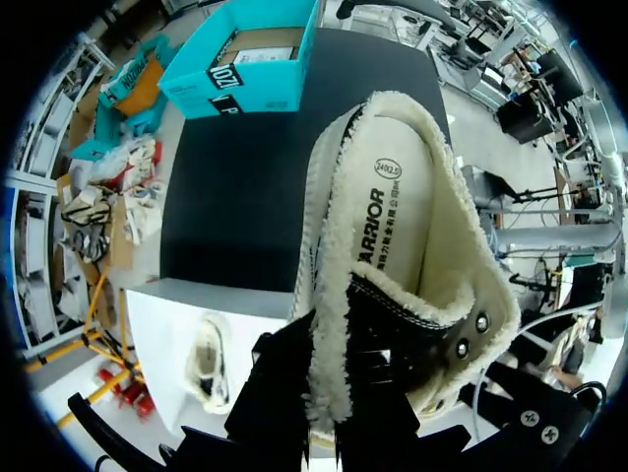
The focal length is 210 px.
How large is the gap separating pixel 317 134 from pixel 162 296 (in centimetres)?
41.9

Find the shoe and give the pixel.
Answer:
(329,295)

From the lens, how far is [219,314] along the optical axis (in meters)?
0.245

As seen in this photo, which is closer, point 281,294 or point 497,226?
point 281,294

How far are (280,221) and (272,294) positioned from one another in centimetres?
13.9

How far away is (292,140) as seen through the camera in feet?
1.323

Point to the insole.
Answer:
(399, 211)

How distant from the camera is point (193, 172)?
1.268 feet

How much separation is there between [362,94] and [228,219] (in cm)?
42.7

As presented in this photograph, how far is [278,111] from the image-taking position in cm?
40.2

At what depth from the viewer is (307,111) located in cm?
40.7

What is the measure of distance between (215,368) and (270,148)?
455 millimetres

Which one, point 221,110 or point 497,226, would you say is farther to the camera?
point 497,226

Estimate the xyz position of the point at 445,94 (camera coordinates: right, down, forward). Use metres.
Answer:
(1.136, -1.258, 1.234)

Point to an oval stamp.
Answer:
[388, 169]

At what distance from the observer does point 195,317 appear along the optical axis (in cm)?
36.5

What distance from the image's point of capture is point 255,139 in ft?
1.304

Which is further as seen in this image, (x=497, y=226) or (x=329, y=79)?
(x=497, y=226)

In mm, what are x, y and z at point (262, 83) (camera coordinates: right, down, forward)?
(-96, -279, 297)

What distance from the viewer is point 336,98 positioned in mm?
412
